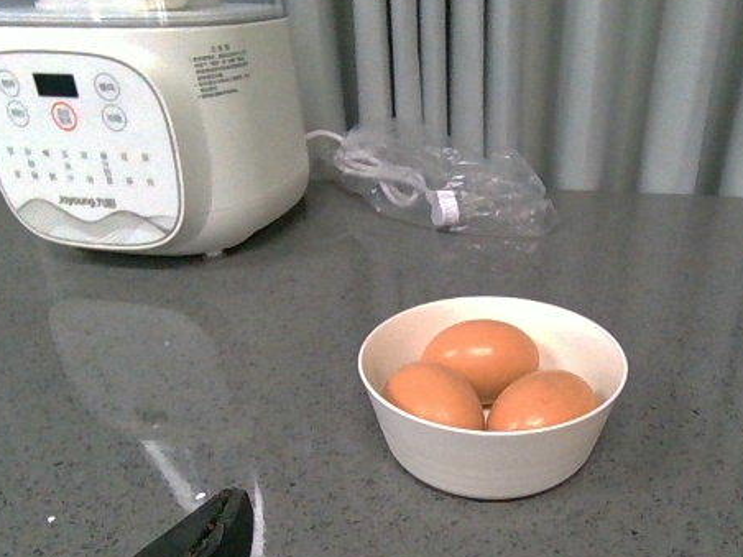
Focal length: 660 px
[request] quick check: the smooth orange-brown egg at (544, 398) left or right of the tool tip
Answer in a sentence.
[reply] The side of the gripper that the smooth orange-brown egg at (544, 398) is on is the right.
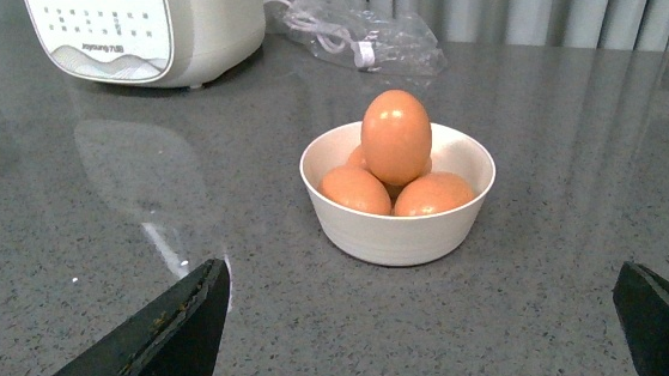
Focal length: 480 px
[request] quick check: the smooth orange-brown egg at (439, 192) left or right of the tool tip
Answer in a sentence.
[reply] The side of the gripper that the smooth orange-brown egg at (439, 192) is on is the right.
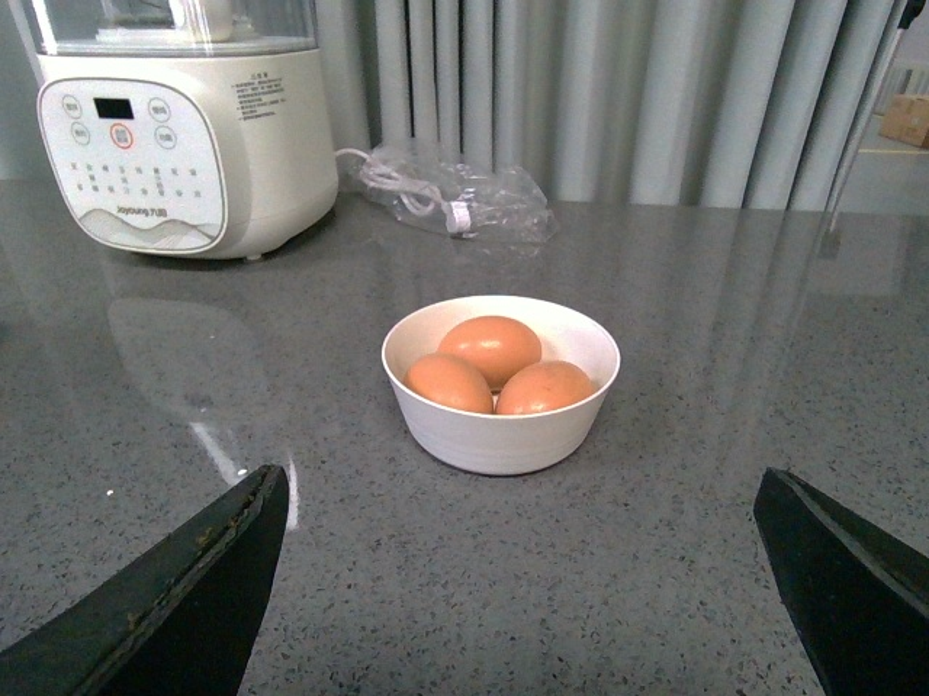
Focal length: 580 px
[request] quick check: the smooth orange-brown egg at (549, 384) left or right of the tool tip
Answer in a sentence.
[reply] The side of the gripper that the smooth orange-brown egg at (549, 384) is on is the right.
